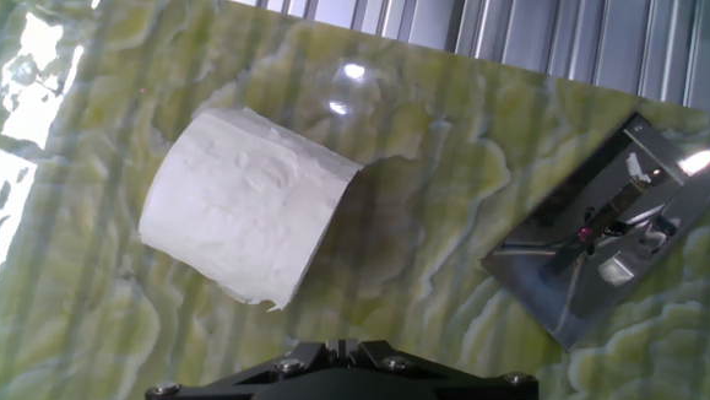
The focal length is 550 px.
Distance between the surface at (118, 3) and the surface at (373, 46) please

approx. 21.0 centimeters

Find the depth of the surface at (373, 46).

approx. 45.7 centimeters

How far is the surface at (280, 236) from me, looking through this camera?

approx. 33.8 centimeters

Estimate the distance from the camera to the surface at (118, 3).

approx. 45.1 centimeters

